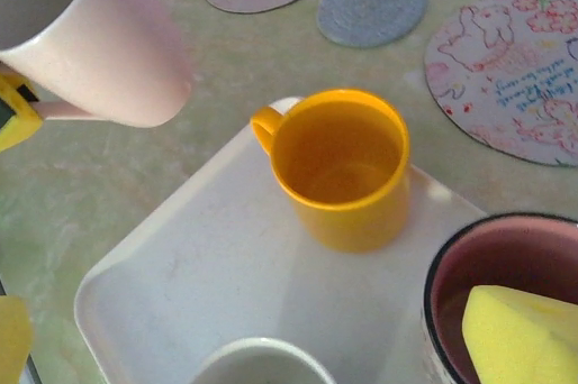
### Which lies at a greater distance from the gripper's fingertips, the pink cup at [88, 28] or the yellow mug at [342, 165]?
the yellow mug

### Name the object, the tray at [179, 263] or the white cup at [264, 378], that is closer to the gripper's fingertips.
the white cup

